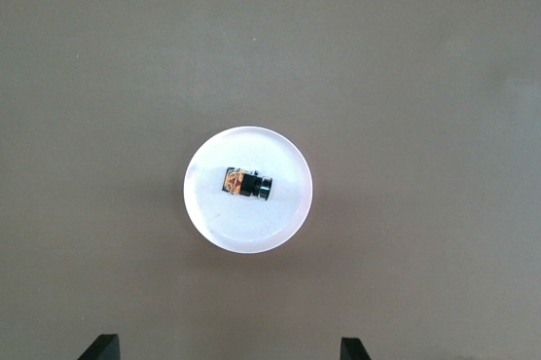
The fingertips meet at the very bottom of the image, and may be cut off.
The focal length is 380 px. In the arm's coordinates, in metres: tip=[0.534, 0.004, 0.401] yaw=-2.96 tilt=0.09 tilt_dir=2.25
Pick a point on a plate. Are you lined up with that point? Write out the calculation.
Plate: at (239, 223)
Spot straight below the gripper: (236, 198)
Error right in the picture ≈ 0.004 m
Error up in the picture ≈ -0.038 m
Picture right, in the arm's axes = (cos(yaw), sin(yaw)) = (cos(-2.96), sin(-2.96)) = (-0.984, -0.181)
Picture up, in the arm's axes = (-sin(yaw), cos(yaw)) = (0.181, -0.984)
Move = error right × picture right + error up × picture up = 0.004 × (-0.984, -0.181) + (-0.038) × (0.181, -0.984) = (-0.011, 0.037) m
Target = tip + move = (0.534, 0.004) + (-0.011, 0.037) = (0.523, 0.041) m
Length of the move = √((-0.011)² + 0.037²) = 0.039 m
Lined up (within 0.02 m)? 0.039 ≥ 0.02, so no
